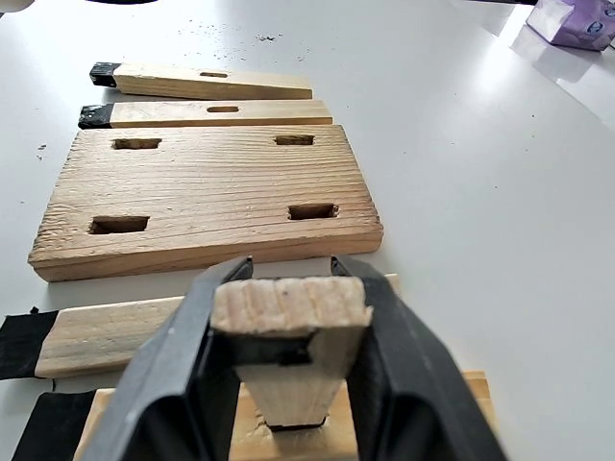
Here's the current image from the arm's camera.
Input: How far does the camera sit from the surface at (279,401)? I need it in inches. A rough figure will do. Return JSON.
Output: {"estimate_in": 4}
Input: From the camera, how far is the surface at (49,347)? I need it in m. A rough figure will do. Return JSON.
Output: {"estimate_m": 0.15}
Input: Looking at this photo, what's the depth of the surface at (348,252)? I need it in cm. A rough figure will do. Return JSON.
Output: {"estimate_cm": 22}
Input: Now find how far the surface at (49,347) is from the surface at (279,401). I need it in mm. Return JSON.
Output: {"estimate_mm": 136}
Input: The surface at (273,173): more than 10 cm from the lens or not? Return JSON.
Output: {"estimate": true}
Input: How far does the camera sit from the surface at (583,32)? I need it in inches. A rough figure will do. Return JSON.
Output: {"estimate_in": 19}
